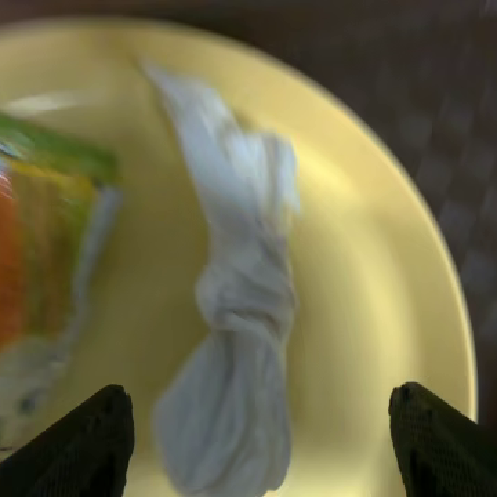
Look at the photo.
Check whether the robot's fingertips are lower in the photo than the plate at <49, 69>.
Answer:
Yes.
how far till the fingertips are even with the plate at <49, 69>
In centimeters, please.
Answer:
Around 6.0cm.
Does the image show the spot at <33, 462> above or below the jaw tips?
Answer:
Below.
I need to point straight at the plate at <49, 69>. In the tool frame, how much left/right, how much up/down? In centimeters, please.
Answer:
Left: 5.7cm, up: 6.3cm.
